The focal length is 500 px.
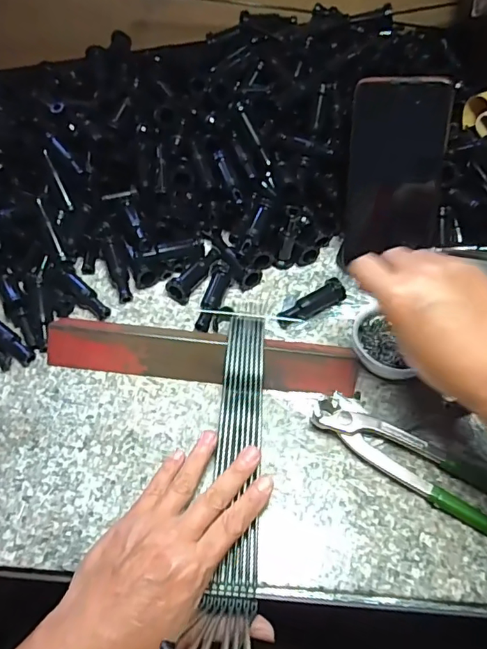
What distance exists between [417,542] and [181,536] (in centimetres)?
17.0

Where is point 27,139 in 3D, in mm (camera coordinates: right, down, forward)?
(-217, -186, 502)

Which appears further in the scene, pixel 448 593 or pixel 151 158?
pixel 151 158

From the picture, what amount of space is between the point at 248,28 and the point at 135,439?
49.8 centimetres

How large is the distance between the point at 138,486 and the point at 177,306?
6.75 inches

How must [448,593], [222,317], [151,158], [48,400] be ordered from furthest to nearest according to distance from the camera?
[151,158]
[222,317]
[48,400]
[448,593]

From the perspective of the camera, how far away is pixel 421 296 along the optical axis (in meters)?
0.312

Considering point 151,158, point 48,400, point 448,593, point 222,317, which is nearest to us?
point 448,593

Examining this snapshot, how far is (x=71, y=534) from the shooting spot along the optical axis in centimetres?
35.4

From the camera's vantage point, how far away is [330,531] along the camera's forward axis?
0.360 meters

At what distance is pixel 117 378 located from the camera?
42.7 cm

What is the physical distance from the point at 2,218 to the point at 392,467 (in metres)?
0.408

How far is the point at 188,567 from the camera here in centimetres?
31.0

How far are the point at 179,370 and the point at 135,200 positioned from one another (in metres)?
0.193

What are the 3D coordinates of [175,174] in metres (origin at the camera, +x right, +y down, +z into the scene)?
(-0.066, -0.146, 0.482)

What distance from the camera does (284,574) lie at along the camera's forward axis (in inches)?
13.50

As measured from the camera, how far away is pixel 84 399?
1.361 feet

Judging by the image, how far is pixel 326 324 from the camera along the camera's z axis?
1.527 ft

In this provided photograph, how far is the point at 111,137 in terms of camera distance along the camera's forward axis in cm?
50.0

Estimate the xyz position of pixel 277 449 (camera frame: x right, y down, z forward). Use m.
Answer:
(0.026, 0.099, 0.393)

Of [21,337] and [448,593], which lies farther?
[21,337]

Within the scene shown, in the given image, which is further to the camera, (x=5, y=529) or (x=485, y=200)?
(x=485, y=200)

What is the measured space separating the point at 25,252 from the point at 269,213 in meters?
0.238
